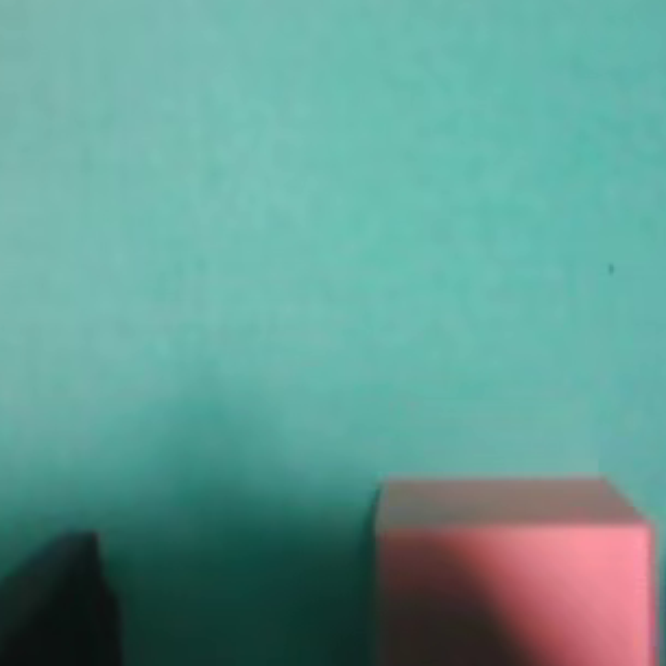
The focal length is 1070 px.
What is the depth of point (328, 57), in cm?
13.9
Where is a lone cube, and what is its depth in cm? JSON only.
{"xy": [516, 651], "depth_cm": 11.3}
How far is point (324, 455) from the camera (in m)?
0.14
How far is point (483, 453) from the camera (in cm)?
14.1
